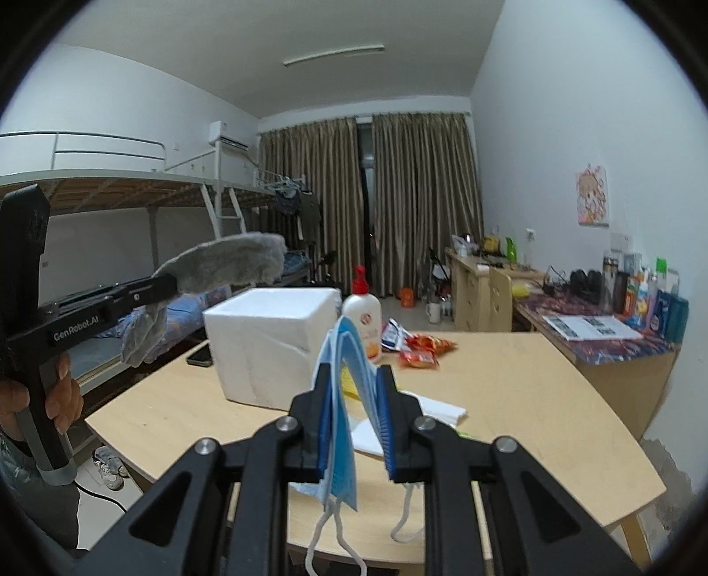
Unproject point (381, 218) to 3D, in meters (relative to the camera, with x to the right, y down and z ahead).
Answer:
(0.372, -1.138, 3.604)

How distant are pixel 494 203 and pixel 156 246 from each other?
12.142 feet

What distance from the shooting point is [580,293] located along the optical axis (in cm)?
90.2

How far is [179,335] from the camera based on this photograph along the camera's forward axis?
134.8 cm

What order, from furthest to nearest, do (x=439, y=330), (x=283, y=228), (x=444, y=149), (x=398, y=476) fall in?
1. (x=283, y=228)
2. (x=444, y=149)
3. (x=439, y=330)
4. (x=398, y=476)

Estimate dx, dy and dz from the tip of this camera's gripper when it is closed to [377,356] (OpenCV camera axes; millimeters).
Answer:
(45, 75, 411)

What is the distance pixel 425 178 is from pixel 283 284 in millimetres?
2329

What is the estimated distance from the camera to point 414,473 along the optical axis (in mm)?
63

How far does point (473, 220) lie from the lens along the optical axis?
3318mm

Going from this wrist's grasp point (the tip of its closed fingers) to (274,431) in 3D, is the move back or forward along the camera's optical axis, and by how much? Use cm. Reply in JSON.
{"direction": "back", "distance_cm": 5.8}

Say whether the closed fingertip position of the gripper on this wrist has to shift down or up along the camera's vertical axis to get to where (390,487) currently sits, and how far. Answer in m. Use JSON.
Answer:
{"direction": "down", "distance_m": 0.169}

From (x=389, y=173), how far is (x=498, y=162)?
5.110ft

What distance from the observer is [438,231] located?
350.2 cm

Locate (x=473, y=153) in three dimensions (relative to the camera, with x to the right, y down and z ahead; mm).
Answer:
(1651, -2052, 3114)

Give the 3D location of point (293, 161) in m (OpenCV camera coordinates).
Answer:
(-0.931, -2.115, 3.660)

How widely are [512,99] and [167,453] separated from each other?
2.902 m

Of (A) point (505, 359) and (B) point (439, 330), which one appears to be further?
(B) point (439, 330)

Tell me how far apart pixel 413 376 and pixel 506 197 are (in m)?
2.569

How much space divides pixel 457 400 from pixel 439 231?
3.434 metres

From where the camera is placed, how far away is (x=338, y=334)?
0.121 m

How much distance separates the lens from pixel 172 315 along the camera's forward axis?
1334 millimetres

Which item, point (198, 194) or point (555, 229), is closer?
point (555, 229)

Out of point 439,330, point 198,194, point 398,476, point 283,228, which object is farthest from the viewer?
point 283,228

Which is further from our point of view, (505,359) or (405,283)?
(405,283)

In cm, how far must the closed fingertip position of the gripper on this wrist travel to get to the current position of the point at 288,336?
24.0

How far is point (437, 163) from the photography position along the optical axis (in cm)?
326.9

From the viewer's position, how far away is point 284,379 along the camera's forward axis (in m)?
0.371
